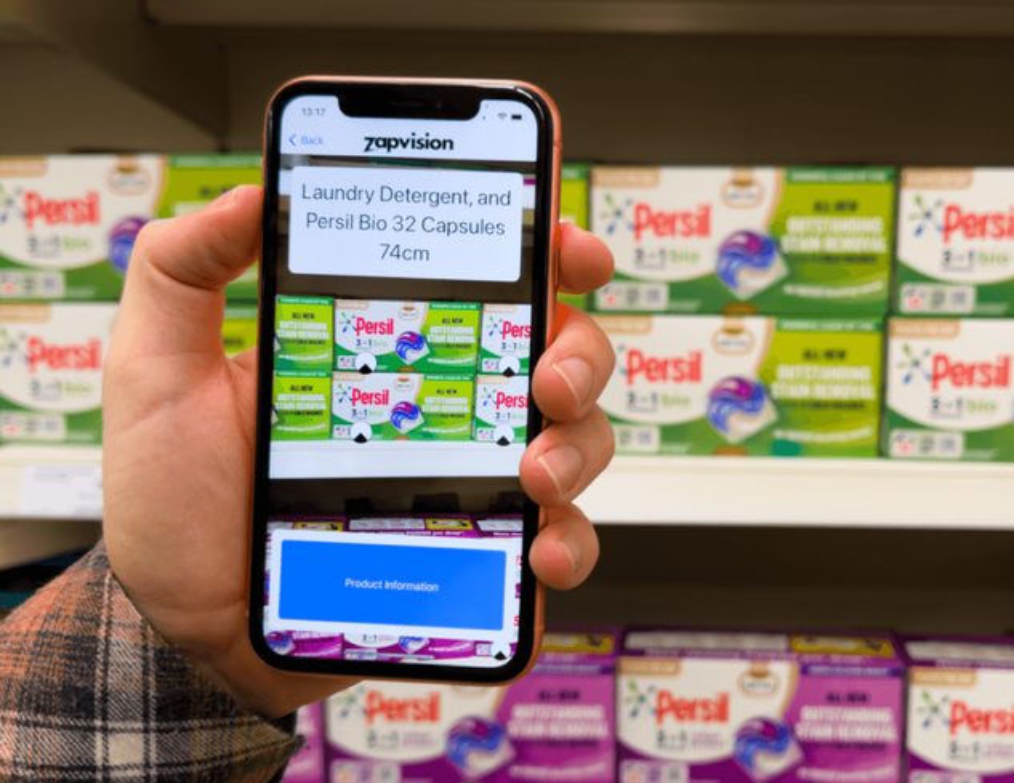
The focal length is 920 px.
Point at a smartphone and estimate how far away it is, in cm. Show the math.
Pixel: (399, 375)
Endpoints: (385, 678), (414, 82)
Size in the image = sqrt((414 - 385)^2 + (678 - 82)^2) = 597 px
Actual size ≈ 15.0 cm
Distance = focal length * actual size / size in the image = 920 * 15.0 / 597 = 23.1 cm
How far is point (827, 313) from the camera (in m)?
0.342
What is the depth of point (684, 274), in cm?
34.2
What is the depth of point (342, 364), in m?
0.236
